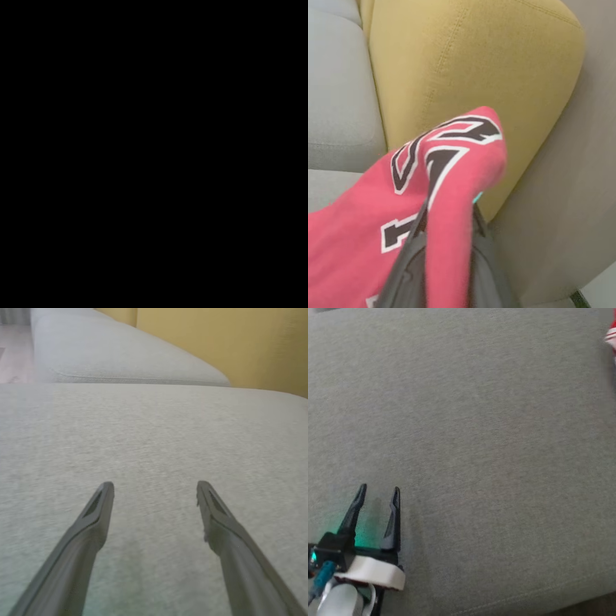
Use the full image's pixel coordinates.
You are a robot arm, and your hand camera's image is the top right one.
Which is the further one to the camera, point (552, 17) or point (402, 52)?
point (402, 52)

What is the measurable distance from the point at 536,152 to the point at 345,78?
54.4 cm

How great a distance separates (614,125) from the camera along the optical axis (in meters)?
0.470

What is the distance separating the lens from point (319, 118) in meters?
0.509

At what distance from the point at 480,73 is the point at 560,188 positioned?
30.6 cm

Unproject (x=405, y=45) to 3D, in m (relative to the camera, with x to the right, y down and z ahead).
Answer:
(-0.121, -0.229, 0.554)

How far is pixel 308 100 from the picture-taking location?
0.541 meters

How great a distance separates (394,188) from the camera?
5.01 inches

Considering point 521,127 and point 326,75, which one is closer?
point 521,127

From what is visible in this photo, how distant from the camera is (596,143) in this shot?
1.630 feet

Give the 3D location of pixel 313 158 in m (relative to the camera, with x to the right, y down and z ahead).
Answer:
(-0.279, 0.008, 0.457)

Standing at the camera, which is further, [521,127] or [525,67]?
[521,127]

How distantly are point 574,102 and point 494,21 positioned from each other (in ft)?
0.808

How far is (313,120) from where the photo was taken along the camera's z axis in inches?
19.49

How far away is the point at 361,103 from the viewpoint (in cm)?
62.6

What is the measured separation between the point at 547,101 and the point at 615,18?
0.585ft

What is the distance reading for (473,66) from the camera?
16.57 inches

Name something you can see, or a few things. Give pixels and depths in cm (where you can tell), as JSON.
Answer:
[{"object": "yellow back cushion", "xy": [465, 62], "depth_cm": 41.6}, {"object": "garment", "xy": [445, 179]}]
